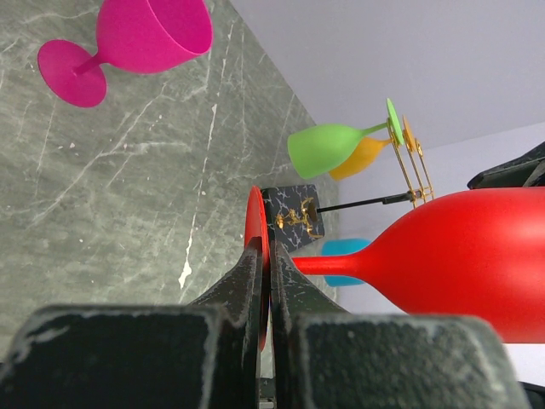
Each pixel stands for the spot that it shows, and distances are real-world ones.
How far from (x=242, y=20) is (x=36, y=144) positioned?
22.12 inches

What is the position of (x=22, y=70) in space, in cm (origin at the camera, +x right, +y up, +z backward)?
(-24.5, 13.4, -32.3)

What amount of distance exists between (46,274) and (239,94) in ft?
1.59

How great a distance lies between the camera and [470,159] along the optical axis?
0.96m

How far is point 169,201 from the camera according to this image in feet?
1.51

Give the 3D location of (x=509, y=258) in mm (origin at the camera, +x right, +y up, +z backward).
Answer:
(103, -22, -142)

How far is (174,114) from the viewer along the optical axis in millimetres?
498

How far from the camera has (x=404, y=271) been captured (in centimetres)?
15.8

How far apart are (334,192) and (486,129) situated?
476mm

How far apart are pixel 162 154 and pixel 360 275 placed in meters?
0.37

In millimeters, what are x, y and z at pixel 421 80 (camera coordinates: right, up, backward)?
(380, 319, -837)

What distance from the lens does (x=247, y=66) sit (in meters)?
0.72

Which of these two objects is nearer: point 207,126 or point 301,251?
point 207,126

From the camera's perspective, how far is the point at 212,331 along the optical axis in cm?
3.6

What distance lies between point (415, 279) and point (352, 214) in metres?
0.96

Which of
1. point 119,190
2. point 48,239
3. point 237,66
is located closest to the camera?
point 48,239

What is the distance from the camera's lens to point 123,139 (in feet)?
1.35

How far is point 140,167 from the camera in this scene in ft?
1.40

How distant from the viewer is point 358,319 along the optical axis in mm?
37

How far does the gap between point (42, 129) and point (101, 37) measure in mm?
113

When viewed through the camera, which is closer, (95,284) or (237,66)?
(95,284)

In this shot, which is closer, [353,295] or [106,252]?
[106,252]

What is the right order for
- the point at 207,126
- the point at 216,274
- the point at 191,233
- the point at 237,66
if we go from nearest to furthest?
the point at 191,233 → the point at 216,274 → the point at 207,126 → the point at 237,66
